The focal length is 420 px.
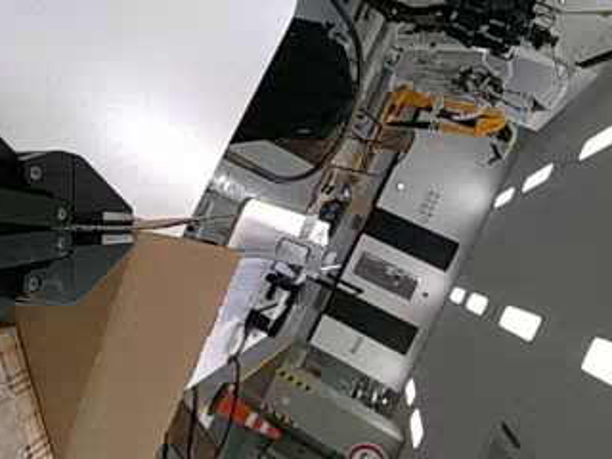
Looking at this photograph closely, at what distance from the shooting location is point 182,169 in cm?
49.0

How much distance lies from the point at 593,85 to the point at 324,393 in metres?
6.79

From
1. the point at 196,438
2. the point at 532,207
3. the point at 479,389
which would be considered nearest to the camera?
the point at 196,438

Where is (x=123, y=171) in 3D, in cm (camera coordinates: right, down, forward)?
(-18.0, -5.7, 40.2)

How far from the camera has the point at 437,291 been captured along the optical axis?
31.064 feet

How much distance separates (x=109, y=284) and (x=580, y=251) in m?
4.94

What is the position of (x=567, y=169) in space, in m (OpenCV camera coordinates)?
(3.640, -0.843, 5.798)

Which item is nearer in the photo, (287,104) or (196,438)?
(287,104)

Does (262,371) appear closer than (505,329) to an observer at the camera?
No

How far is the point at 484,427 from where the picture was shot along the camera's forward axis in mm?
4429

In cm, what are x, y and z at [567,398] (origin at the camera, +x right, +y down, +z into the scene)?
(202.2, 131.5, 322.2)

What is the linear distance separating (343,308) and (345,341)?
765 millimetres

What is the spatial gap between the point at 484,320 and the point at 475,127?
2859 mm

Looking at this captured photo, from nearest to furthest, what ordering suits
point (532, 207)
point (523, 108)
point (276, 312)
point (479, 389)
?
point (276, 312) → point (523, 108) → point (479, 389) → point (532, 207)

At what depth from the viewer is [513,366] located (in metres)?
4.48

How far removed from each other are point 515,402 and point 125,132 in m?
4.63

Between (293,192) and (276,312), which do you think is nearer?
(276,312)

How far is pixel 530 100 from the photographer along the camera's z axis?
352.3cm

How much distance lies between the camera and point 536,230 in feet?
19.44

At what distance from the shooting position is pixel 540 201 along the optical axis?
635.8 centimetres

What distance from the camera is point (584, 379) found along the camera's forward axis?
312.2 centimetres

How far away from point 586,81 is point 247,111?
6.58 metres

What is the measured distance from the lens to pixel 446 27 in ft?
8.99
